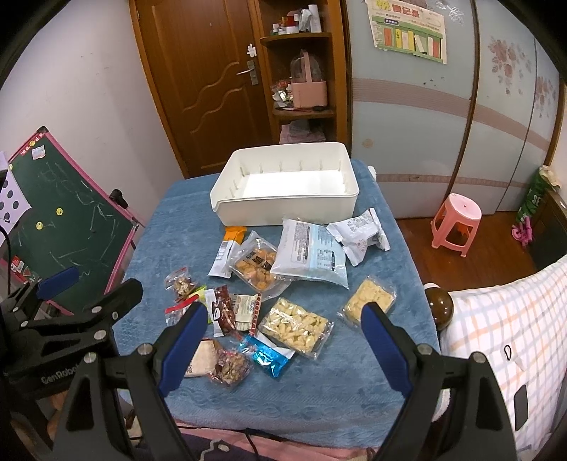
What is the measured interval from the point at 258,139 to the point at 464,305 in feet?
5.420

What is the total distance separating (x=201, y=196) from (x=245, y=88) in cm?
114.4

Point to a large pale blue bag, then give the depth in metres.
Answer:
(310, 254), 0.359 metres

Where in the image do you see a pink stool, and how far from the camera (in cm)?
(457, 220), 94.4 cm

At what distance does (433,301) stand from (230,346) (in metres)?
0.447

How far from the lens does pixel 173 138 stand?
4.831ft

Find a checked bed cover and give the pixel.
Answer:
[503,319]

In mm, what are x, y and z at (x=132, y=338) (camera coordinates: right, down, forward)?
(-311, 193, 332)

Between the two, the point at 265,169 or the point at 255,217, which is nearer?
the point at 255,217

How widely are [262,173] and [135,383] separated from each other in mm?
634

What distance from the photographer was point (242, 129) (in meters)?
1.479

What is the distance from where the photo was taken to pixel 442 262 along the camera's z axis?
1076 mm

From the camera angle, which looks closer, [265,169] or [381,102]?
[265,169]

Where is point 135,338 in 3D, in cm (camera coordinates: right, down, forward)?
(-30.1, 19.1, 33.2)

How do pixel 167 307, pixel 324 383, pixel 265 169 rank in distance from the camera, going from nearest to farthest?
1. pixel 324 383
2. pixel 167 307
3. pixel 265 169

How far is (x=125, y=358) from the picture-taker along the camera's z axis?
63 millimetres

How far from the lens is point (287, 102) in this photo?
106.1cm

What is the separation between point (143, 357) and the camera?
0.064 metres

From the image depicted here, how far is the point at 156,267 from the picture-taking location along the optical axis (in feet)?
1.464

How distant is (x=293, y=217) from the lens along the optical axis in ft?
1.464
